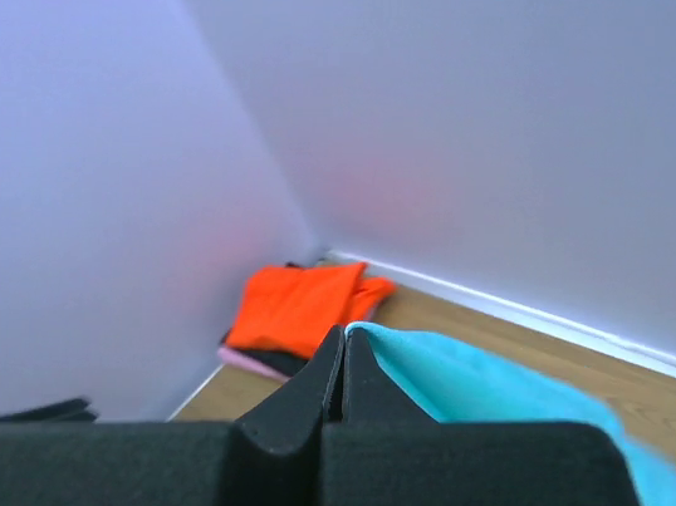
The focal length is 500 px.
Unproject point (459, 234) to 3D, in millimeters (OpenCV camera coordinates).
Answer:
(186, -29, 746)

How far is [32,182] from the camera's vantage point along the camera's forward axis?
2.316 feet

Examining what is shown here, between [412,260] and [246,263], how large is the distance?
325 mm

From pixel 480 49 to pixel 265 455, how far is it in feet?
1.789

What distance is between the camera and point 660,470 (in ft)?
1.687

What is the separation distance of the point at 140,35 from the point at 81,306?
1.390 feet

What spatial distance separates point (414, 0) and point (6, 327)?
0.693 metres

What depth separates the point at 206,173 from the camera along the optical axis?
885 mm

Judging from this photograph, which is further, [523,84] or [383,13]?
[383,13]

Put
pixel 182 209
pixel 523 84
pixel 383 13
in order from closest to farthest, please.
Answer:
1. pixel 523 84
2. pixel 383 13
3. pixel 182 209

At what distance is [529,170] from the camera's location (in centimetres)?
57.3

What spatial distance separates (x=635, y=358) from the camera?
62.6 cm

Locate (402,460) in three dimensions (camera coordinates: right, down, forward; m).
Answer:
(0.004, 0.014, 0.032)

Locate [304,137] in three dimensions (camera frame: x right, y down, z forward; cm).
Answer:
(-5.6, -19.7, 85.7)

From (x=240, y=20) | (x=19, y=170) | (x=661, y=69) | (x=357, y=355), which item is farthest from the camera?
(x=240, y=20)

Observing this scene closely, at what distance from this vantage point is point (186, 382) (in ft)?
3.063

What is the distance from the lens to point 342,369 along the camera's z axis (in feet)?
0.355

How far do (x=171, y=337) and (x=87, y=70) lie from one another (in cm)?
44.8

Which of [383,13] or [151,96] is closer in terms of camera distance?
[383,13]

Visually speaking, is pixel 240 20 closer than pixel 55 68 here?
No

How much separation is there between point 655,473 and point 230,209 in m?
0.764

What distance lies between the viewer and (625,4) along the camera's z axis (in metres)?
0.393

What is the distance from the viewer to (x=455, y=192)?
69.0 cm
